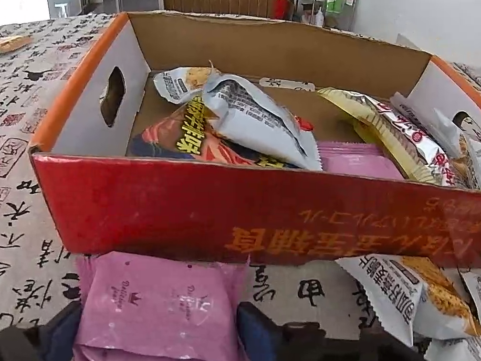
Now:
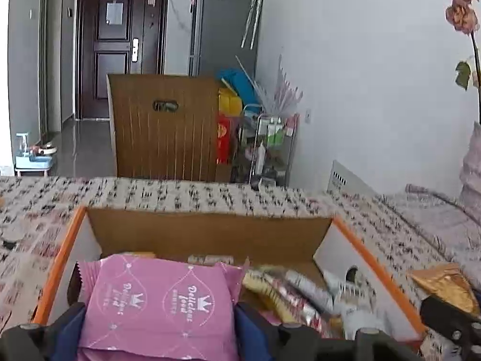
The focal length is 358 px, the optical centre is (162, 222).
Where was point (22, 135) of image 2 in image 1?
[61, 6]
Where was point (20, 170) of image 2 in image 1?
hidden
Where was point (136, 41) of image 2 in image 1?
out of view
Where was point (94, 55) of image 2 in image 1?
out of view
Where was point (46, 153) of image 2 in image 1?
hidden
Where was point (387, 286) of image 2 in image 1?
out of view
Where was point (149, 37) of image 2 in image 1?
out of view
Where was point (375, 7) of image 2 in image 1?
out of view
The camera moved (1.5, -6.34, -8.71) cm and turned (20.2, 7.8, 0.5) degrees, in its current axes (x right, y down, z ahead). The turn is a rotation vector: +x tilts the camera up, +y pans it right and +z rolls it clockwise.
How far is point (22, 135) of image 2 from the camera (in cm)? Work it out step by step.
Same point in image 1: (61, 6)
Lens distortion: too large to triangulate
Depth: about 274.2 cm
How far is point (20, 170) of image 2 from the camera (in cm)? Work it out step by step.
Same point in image 1: hidden, so can't triangulate
Depth: about 269.0 cm
